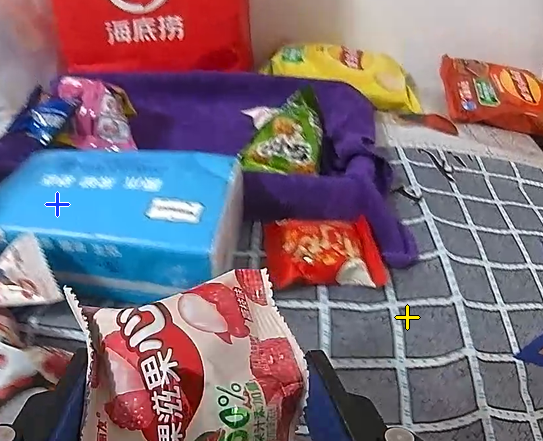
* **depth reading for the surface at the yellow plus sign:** 22 centimeters
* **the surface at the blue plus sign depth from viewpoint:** 21 centimeters
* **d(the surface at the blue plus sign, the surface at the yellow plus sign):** 21 centimeters
